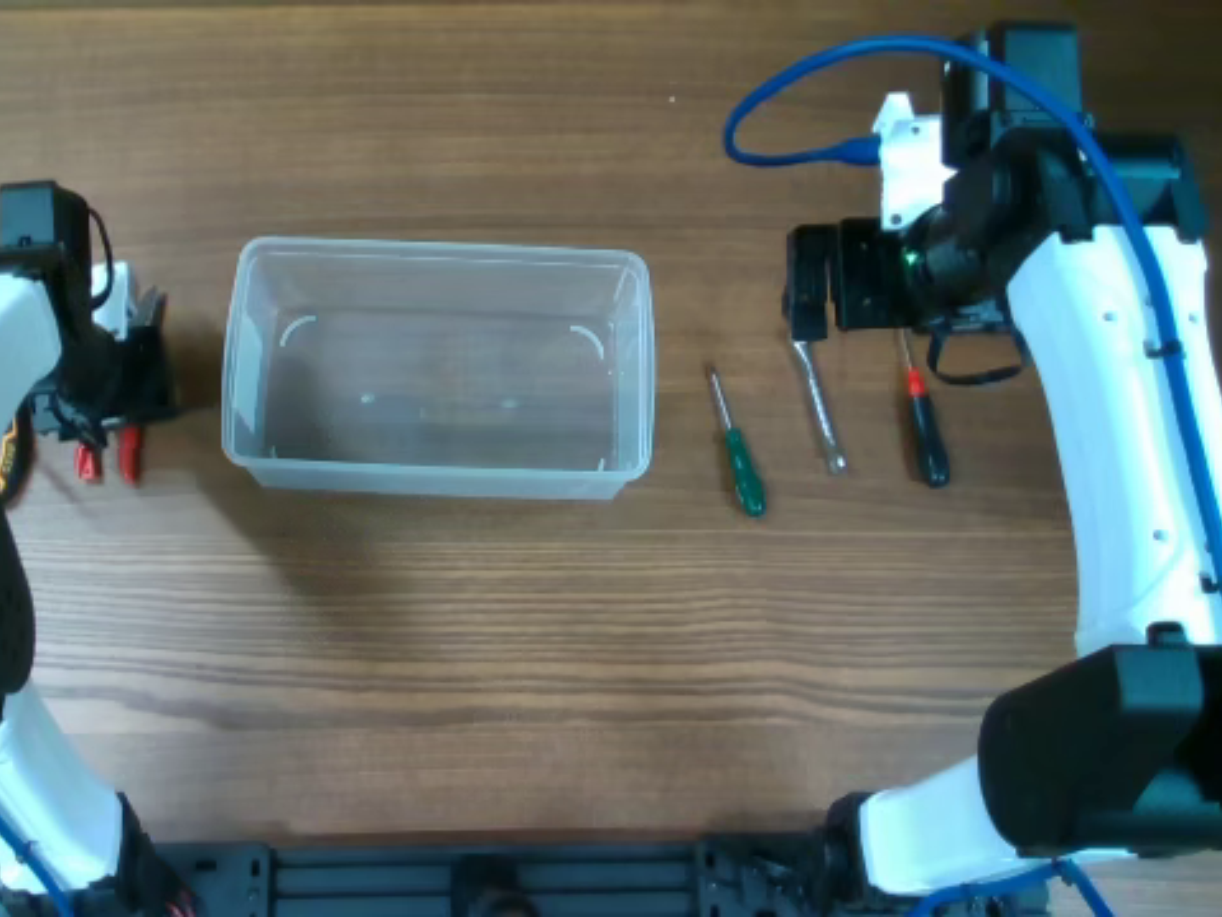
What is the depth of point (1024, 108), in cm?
55.8
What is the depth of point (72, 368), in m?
0.758
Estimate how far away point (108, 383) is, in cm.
80.7
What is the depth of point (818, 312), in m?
0.701
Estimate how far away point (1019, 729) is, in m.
0.476
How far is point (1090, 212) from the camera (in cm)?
48.6
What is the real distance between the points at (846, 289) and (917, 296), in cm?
4.2
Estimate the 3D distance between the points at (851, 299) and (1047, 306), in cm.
18.3
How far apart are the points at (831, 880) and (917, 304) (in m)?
0.350
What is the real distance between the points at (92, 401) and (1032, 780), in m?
0.616
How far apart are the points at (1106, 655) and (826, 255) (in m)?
0.341
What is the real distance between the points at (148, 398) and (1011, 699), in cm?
59.1
